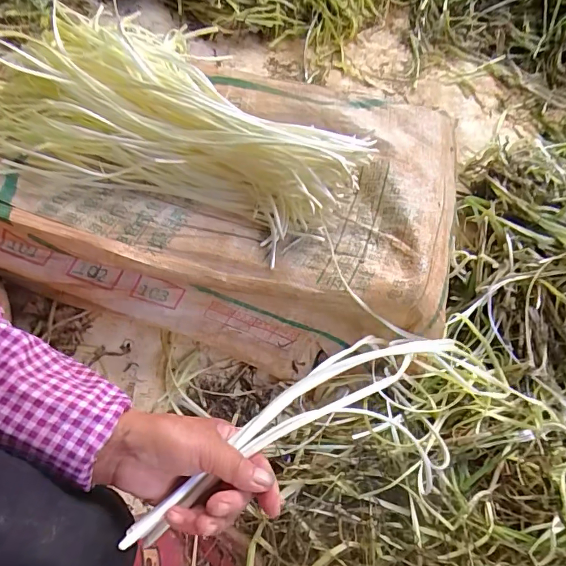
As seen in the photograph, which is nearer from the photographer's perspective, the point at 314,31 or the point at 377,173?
the point at 377,173

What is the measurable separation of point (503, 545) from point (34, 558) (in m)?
0.440

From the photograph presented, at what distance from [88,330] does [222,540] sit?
0.326m

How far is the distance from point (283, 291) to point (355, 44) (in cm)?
78.2

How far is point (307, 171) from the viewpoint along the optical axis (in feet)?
1.643

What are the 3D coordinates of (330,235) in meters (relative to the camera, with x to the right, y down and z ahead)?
(0.056, -0.057, 0.527)

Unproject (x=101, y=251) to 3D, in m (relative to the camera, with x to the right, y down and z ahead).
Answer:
(-0.210, -0.036, 0.499)

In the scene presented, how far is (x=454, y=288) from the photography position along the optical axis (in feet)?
2.075

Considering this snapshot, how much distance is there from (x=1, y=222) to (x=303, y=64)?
0.677 metres

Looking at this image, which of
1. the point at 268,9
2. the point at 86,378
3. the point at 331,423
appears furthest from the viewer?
the point at 268,9

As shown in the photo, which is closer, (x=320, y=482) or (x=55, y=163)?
(x=320, y=482)

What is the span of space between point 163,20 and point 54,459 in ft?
3.322

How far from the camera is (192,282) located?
1.685ft

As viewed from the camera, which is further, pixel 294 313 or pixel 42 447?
pixel 294 313

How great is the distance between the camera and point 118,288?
54.0 centimetres

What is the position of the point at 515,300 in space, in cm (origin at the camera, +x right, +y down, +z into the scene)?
(30.4, 2.4, 57.3)

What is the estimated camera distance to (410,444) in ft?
1.673

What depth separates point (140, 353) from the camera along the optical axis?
0.577 m

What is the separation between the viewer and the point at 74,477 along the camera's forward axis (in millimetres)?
287

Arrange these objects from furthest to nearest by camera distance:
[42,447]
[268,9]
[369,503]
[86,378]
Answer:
[268,9] > [369,503] > [86,378] > [42,447]

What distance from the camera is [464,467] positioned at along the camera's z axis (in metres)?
0.504

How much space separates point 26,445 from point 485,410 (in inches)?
19.55

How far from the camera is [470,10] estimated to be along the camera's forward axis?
3.356ft
